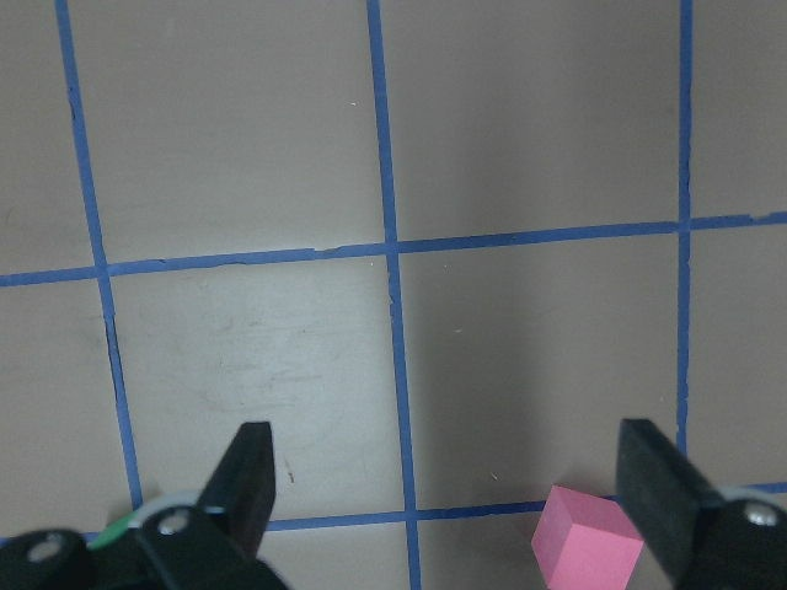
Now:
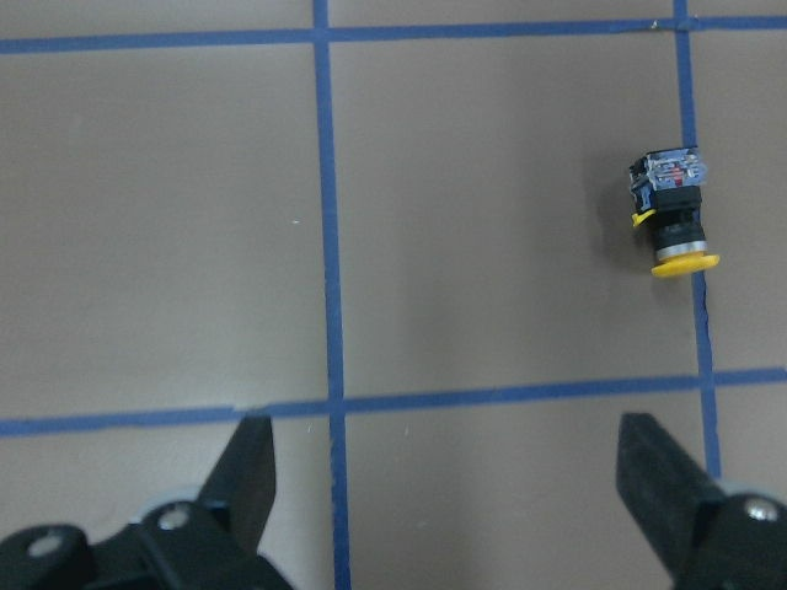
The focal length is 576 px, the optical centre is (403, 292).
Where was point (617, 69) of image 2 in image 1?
out of view
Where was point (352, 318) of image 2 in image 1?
[402, 179]
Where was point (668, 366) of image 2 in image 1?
[654, 215]
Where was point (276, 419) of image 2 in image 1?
[345, 259]
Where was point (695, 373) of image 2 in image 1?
[675, 219]
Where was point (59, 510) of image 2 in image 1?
[192, 324]
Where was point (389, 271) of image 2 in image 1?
[431, 140]
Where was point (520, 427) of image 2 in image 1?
[533, 262]
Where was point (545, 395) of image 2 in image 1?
[553, 238]
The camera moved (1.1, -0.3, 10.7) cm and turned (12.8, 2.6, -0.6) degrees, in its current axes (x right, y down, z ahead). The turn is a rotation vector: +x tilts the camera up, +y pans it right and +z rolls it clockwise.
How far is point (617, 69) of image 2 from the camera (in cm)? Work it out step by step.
In image 1: out of view, so can't triangulate
Depth ~ 38.4 cm
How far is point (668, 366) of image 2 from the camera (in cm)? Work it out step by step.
In image 1: (654, 215)
Lens distortion: small
Corrected for the turn = (654, 215) rotated by (-12.8, -2.6, 0.6) degrees = (623, 347)
Parallax in x = 623 - 668 = -45 px
Pixels from centre = 623 - 403 = 220 px
Depth = (focal length * move right - pixels from centre * move ahead) / parallax = (576 * 1.1 - 220 * 10.7) / (-45) = (633.6 - 2354) / (-45) = -1720.4 / (-45) = 38.2 cm
